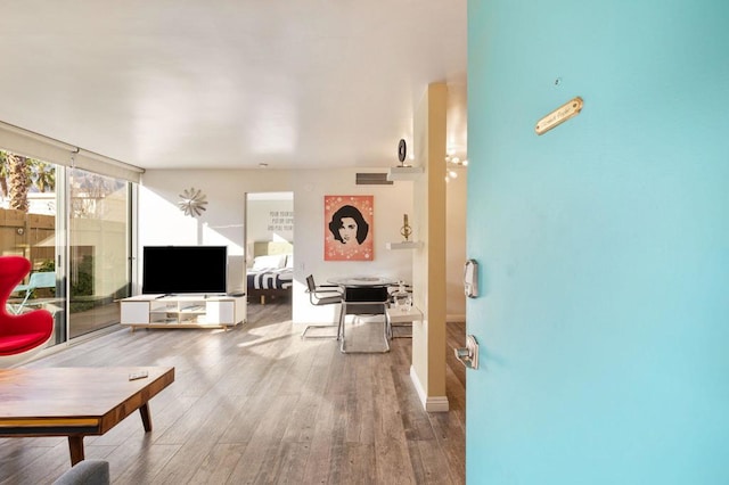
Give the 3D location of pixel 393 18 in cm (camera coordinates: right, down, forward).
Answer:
(16, -125, 201)

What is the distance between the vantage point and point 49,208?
4.38 metres

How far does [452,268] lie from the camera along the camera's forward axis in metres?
5.87

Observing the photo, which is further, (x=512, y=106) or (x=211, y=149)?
(x=211, y=149)

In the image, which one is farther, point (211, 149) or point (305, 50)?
point (211, 149)

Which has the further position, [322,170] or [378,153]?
[322,170]

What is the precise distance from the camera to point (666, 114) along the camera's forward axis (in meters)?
0.46

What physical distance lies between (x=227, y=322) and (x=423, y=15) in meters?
4.79

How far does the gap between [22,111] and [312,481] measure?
13.5 feet

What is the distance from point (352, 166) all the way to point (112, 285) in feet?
13.7

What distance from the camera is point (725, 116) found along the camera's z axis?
386 mm

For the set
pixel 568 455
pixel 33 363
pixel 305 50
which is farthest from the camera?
pixel 33 363

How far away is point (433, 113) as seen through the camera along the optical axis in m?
2.87

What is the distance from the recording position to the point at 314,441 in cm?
233

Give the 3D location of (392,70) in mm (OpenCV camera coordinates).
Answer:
(201, -1243, 2594)

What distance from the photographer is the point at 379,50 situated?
7.67 ft

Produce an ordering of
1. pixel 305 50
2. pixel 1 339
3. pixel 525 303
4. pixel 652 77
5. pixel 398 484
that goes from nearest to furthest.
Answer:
pixel 652 77
pixel 525 303
pixel 398 484
pixel 305 50
pixel 1 339

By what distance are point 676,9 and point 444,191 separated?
247 cm

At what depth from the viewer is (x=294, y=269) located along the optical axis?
5.79 meters

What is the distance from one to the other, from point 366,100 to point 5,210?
13.1 ft

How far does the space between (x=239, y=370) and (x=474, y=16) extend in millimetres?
3599

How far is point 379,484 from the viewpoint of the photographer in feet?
6.28

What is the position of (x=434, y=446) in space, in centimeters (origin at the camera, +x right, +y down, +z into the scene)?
(44, 129, 228)
